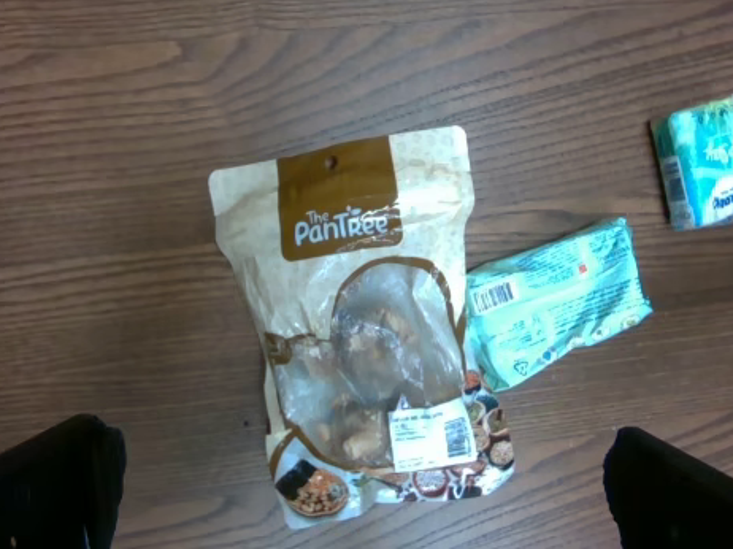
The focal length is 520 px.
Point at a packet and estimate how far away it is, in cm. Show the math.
Location: (340, 218)
Endpoints: (333, 147), (398, 501)
Span in the image = √((398 − 333)² + (501 − 147)²) = 360 px
Physical span ≈ 21.4 cm
Depth = focal length × physical span / span in the image = 520 × 21.4 / 360 = 30.9 cm
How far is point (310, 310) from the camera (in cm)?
29.3
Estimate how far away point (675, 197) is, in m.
0.334
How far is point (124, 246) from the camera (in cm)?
31.2
